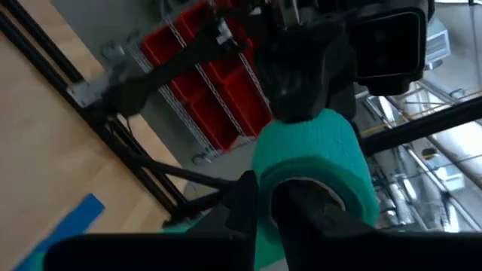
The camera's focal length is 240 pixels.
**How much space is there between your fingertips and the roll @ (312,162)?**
~2.5cm

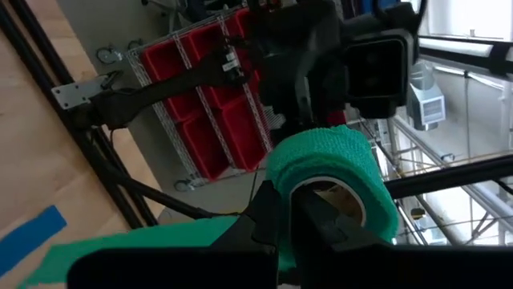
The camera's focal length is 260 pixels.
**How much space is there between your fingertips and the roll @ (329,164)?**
~2.5cm

